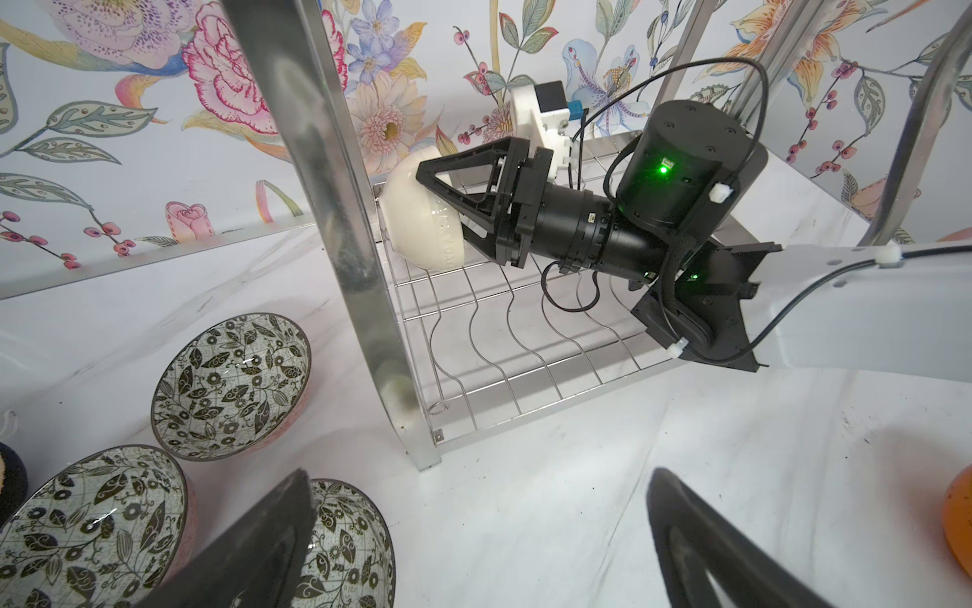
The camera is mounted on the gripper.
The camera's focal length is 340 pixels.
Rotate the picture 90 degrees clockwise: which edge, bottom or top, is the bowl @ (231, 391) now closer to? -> Top
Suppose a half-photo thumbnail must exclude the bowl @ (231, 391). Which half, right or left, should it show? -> Right
